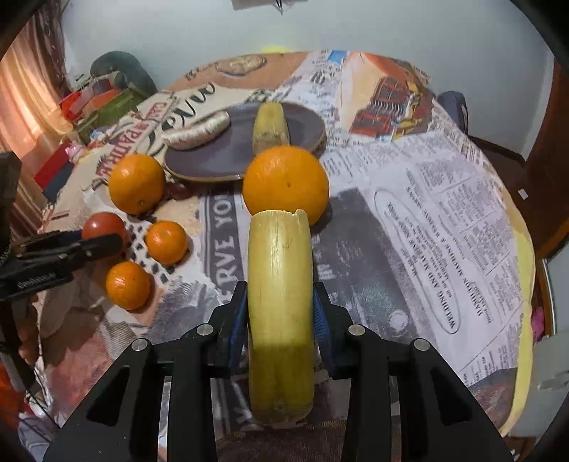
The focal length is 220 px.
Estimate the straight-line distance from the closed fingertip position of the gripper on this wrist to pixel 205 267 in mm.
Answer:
62

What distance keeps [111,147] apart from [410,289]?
479 millimetres

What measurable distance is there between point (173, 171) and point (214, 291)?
0.432 ft

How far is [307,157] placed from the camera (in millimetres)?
145

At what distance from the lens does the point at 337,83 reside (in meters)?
0.32

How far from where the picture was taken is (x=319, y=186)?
0.14 meters

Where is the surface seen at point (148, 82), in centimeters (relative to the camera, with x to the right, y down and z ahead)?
(-88.0, -103.8, 103.1)

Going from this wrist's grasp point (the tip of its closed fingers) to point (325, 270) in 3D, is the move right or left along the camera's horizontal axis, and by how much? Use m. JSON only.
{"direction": "right", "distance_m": 0.032}

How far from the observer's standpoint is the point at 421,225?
152 mm

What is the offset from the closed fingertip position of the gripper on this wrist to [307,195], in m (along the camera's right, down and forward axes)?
(0.018, -0.063, 0.013)

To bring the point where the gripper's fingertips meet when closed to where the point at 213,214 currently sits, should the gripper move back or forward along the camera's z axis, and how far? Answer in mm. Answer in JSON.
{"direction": "forward", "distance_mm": 56}

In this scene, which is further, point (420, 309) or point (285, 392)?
point (420, 309)

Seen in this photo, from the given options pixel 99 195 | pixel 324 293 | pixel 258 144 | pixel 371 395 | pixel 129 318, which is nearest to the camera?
pixel 371 395

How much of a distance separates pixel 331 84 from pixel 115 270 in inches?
16.21

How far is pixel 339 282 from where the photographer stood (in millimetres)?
140

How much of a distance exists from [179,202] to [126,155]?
0.712 feet

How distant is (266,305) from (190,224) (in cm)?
11.9

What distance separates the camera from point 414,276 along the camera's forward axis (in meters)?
0.13

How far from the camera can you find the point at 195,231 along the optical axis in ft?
0.58

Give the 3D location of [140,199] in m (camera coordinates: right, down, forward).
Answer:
(-0.137, -0.036, 0.188)

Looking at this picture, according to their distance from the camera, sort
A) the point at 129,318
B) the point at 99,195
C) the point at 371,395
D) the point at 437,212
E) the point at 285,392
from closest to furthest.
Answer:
the point at 371,395, the point at 285,392, the point at 129,318, the point at 437,212, the point at 99,195

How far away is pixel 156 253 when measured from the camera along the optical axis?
14.6cm

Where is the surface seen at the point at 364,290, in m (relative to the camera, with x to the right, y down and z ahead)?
(0.056, 0.036, 0.133)

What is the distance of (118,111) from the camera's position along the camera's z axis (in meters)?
0.98

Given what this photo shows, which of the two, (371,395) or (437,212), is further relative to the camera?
(437,212)

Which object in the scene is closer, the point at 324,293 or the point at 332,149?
the point at 324,293

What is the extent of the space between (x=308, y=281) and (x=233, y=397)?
3.32 inches
